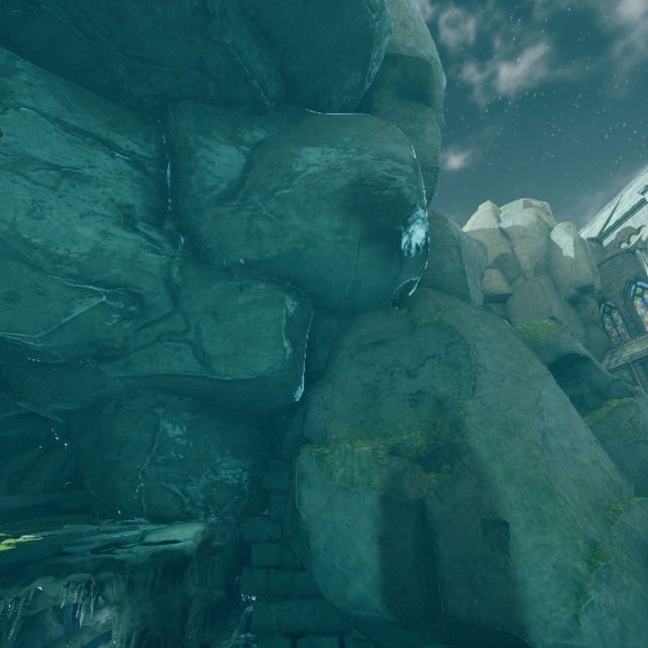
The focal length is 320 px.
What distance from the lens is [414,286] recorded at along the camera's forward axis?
6832mm

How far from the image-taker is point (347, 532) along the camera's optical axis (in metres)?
3.88

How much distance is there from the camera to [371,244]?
530 centimetres

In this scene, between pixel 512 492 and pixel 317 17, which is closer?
pixel 512 492

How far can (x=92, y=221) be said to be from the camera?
4.87 metres

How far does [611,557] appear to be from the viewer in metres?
3.31

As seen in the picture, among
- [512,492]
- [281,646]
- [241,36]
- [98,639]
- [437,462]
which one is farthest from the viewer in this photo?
[98,639]

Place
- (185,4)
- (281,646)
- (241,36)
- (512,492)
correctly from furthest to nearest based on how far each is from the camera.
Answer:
1. (281,646)
2. (241,36)
3. (185,4)
4. (512,492)

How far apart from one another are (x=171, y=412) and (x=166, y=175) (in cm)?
417

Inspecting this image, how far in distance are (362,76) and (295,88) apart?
131 cm

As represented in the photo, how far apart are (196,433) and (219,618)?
995 inches

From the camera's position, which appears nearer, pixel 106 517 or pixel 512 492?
pixel 512 492

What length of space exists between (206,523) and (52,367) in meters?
24.0

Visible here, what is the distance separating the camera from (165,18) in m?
4.54

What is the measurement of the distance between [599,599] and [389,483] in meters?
2.10

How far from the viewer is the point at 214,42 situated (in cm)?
489

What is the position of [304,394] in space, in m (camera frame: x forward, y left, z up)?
(6.70, 0.41, -1.45)

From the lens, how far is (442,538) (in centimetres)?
346

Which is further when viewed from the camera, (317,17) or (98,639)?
(98,639)

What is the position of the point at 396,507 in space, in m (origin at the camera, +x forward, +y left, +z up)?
(3.74, -0.84, -2.12)

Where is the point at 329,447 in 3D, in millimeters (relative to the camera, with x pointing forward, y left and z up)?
(4652, -80, -1766)

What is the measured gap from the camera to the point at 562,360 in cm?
696

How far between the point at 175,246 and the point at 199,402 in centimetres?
283
